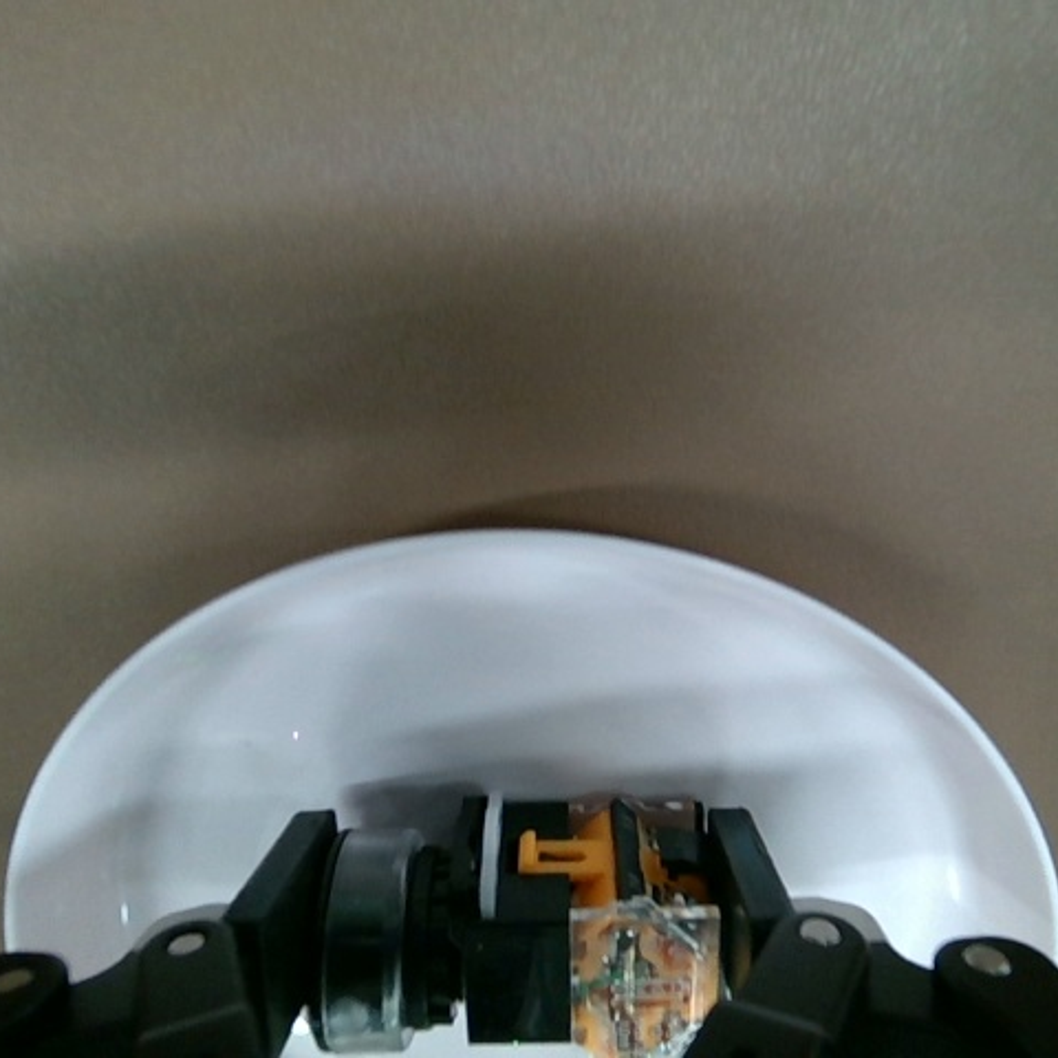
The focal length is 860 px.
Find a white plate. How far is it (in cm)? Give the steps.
Position in the image: (380, 682)
Edges: (49, 758), (990, 743)
Apparent size = √((990 - 49)² + (758 - 743)²) = 941 px
Actual size ≈ 14.9 cm
Distance from the camera = focal length · actual size / apparent size = 860 · 14.9 / 941 = 13.6 cm
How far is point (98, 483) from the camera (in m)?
0.138
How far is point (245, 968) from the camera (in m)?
0.115
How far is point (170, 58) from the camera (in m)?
0.116
